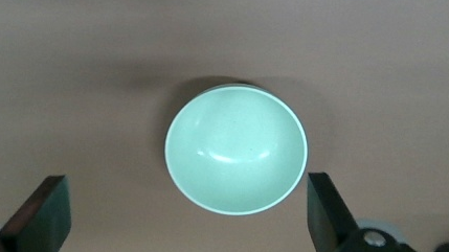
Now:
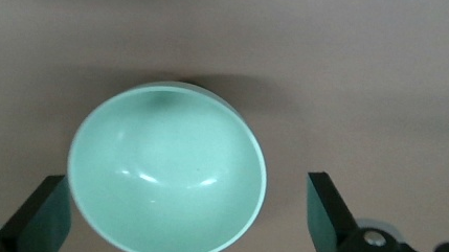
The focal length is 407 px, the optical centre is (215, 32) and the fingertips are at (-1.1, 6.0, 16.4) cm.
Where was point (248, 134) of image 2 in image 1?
[291, 115]
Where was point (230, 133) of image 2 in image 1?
[277, 117]
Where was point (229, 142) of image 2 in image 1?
[277, 124]
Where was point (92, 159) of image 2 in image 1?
[180, 145]
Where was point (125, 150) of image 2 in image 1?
[201, 136]
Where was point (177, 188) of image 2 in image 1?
[239, 162]
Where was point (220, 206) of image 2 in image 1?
[272, 173]
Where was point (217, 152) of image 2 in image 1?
[268, 132]
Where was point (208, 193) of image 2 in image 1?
[262, 164]
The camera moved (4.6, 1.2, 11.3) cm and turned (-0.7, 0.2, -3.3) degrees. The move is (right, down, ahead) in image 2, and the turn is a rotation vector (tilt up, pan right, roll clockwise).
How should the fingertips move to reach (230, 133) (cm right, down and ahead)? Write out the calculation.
In image 1: (277, 117)
Lens distortion: small
Corrected for the turn = (277, 117) rotated by (0.7, -0.2, 3.3) degrees = (271, 115)
Disparity in x = 271 - 230 = 41 px
Pixels from centre = 271 - 215 = 56 px
Depth = (focal length * move right - pixels from centre * move ahead) / disparity = (407 * 4.6 - 56 * 11.3) / 41 = (1872.2 - 632.8) / 41 = 1239.4 / 41 = 30.2 cm
Right of the camera = (x - centre x) * depth / focal length = (230 - 215) * 30.2 / 407 = 1.1 cm
Down from the camera = (y - centre y) * depth / focal length = (133 - 32) * 30.2 / 407 = 7.5 cm
From the fingertips = (right, down, depth) - fingertips = (1.1, 7.5, 30.2) - (-1.1, 6.0, 16.4) = (2.2, 1.5, 13.8) cm
Is that point where the fingertips would close? no
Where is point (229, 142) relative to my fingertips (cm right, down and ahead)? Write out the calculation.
In image 1: (277, 124)
Lens distortion: small
Corrected for the turn = (277, 124) rotated by (0.7, -0.2, 3.3) degrees = (270, 122)
Disparity in x = 270 - 229 = 41 px
Pixels from centre = 270 - 215 = 55 px
Depth = (focal length * move right - pixels from centre * move ahead) / disparity = (407 * 4.6 - 55 * 11.3) / 41 = (1872.2 - 621.5) / 41 = 1250.7 / 41 = 30.5 cm
Right of the camera = (x - centre x) * depth / focal length = (229 - 215) * 30.5 / 407 = 1.0 cm
Down from the camera = (y - centre y) * depth / focal length = (142 - 32) * 30.5 / 407 = 8.2 cm
From the fingertips = (right, down, depth) - fingertips = (1.0, 8.2, 30.5) - (-1.1, 6.0, 16.4) = (2.1, 2.2, 14.1) cm
Is that point where the fingertips would close? no
